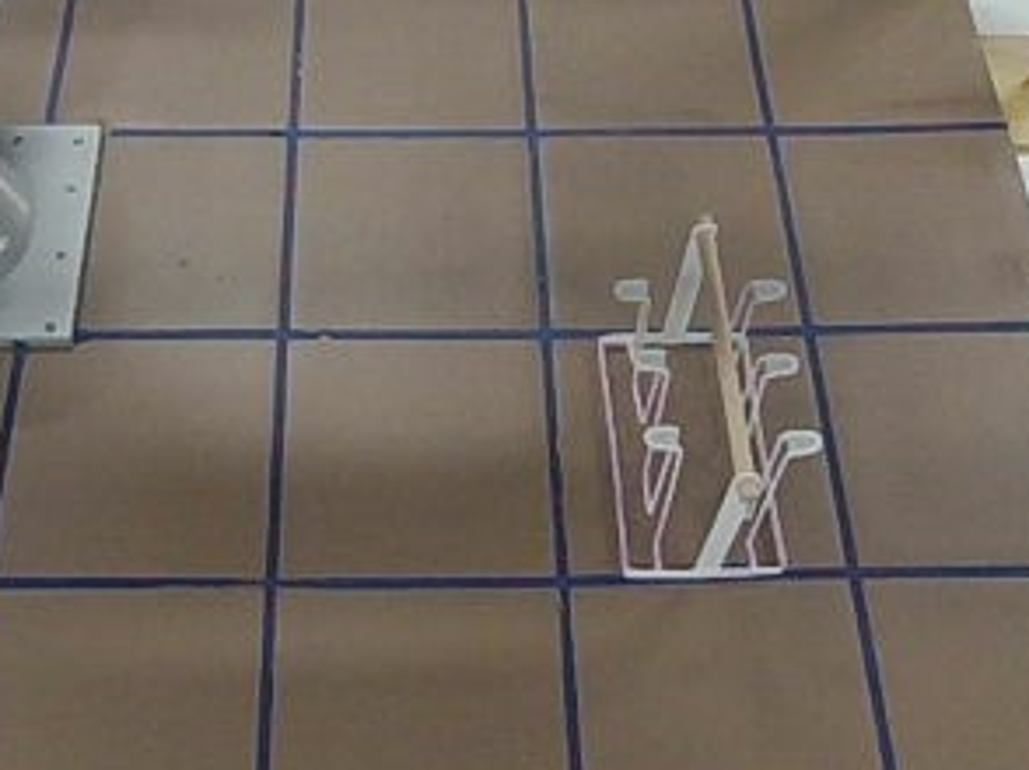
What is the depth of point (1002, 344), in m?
1.17
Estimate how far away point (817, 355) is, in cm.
116.8
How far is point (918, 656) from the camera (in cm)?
102.8
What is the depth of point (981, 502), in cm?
108.9
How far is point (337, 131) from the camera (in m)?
1.31
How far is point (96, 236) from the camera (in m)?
1.23
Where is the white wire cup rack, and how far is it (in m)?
(698, 463), 1.112 m
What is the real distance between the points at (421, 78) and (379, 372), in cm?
36.0
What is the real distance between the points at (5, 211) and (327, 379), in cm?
33.4
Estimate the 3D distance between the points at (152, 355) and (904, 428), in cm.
67.5
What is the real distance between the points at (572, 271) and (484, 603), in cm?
34.3
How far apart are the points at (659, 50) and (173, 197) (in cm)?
53.3
